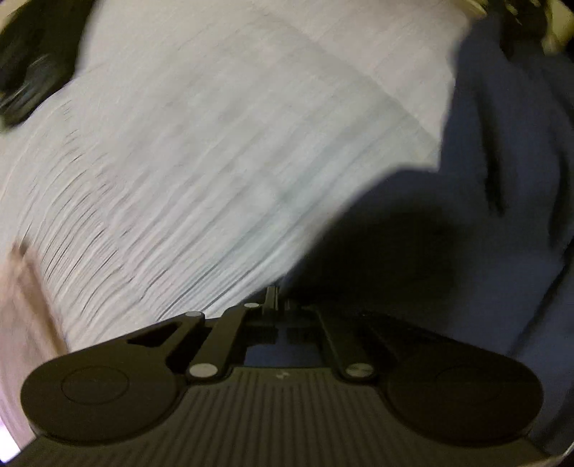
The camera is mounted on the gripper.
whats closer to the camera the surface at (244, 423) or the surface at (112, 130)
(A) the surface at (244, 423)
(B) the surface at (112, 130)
(A) the surface at (244, 423)

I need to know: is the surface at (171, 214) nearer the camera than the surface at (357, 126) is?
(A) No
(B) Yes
(A) No

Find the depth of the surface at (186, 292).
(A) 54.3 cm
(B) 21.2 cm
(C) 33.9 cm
(B) 21.2 cm

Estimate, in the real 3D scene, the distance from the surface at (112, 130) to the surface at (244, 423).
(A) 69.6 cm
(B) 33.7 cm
(B) 33.7 cm

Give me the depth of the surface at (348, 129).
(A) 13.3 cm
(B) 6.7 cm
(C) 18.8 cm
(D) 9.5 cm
(C) 18.8 cm

